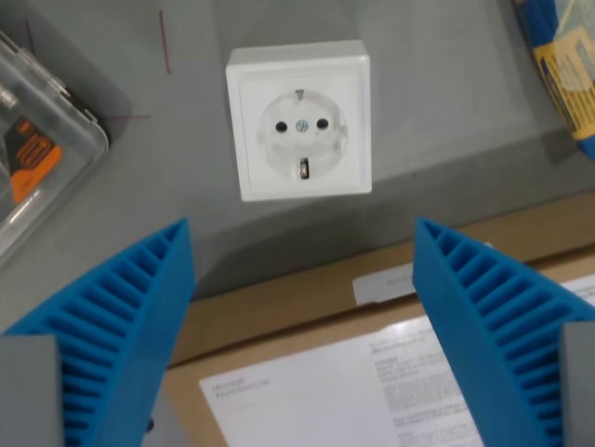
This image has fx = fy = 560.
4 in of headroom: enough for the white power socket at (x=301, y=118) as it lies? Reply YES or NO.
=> YES
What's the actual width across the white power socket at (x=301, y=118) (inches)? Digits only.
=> 2.3
